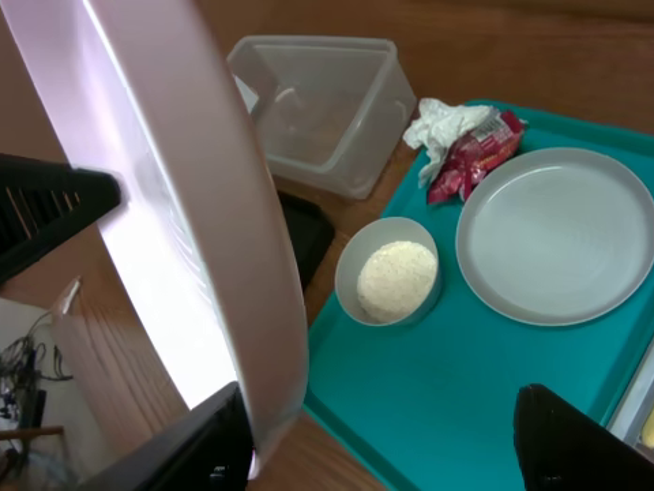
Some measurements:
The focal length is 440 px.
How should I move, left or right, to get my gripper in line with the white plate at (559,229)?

right

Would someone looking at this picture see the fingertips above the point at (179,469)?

yes

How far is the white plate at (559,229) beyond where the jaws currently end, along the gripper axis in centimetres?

about 33.5 centimeters

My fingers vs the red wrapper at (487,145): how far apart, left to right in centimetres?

right 10.5 centimeters

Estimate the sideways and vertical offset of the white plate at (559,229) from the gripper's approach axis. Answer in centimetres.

right 17.2 centimeters and down 9.9 centimeters

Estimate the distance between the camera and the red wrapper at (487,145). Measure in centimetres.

about 46.4 centimeters

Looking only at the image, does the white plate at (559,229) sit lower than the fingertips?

no

